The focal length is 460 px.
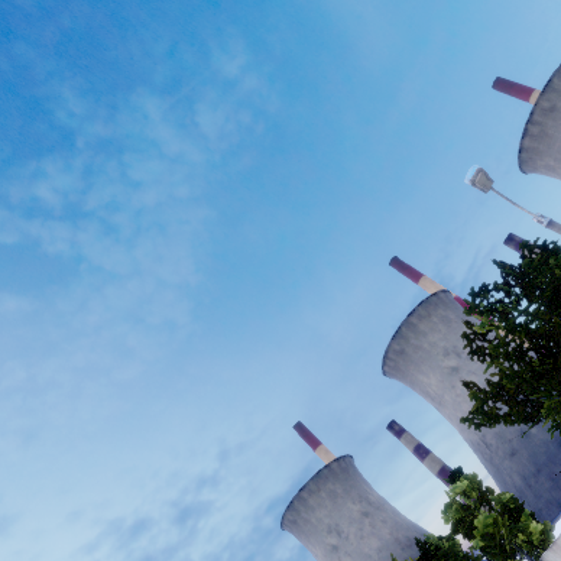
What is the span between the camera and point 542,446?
7086 centimetres

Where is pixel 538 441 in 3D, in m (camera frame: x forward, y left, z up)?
(71.69, -44.71, -27.77)

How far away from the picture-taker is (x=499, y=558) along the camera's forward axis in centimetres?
1644

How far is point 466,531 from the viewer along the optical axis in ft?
58.7

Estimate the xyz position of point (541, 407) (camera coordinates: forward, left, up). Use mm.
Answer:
(17209, -10818, -5218)

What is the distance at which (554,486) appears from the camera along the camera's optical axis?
67306 mm

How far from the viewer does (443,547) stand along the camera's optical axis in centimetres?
1963

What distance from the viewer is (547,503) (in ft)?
223

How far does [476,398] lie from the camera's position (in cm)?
1711

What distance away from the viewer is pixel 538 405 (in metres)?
17.3

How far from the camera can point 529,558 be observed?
1659cm

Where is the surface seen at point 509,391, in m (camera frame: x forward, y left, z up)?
(16.29, -8.90, -4.27)
